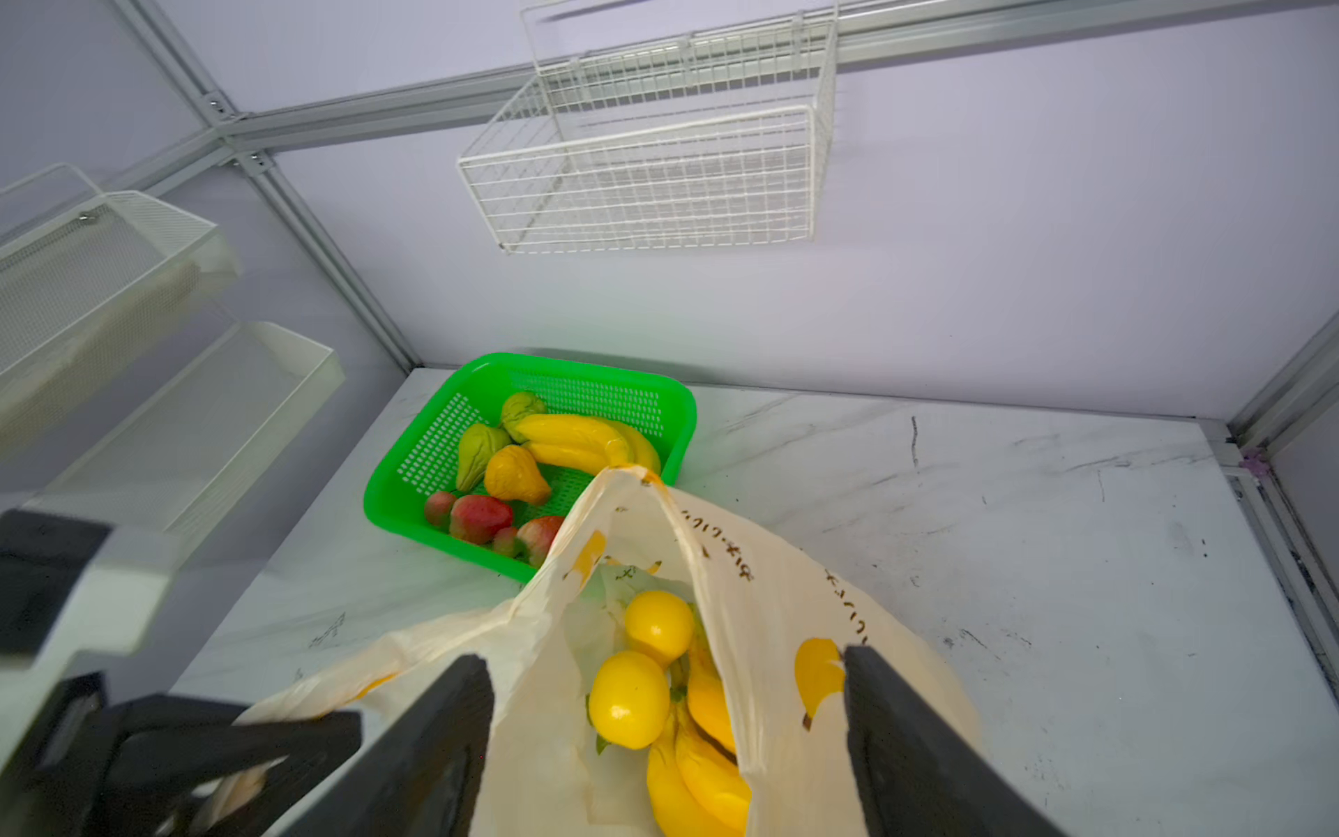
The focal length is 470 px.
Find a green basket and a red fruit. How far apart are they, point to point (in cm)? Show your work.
Green basket: pixel (648, 402), depth ≈ 59.7 cm
Red fruit: pixel (481, 515), depth ≈ 57.0 cm
Difference in the image plane ≈ 24.0 cm
Depth difference = 59.7 - 57.0 = 2.7 cm
Straight-line distance = √(difference in the image plane² + depth difference²) = √(24.0² + 2.7²) = 24.2 cm
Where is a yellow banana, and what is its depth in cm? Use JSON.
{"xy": [713, 780], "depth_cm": 33.0}
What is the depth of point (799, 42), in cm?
36.8
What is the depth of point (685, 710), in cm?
37.1
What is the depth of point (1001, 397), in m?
0.576
